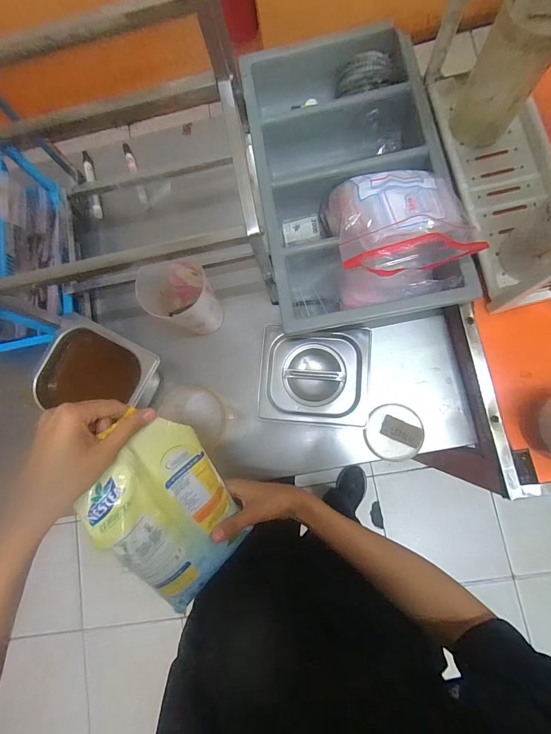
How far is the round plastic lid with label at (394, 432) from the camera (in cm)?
55.5
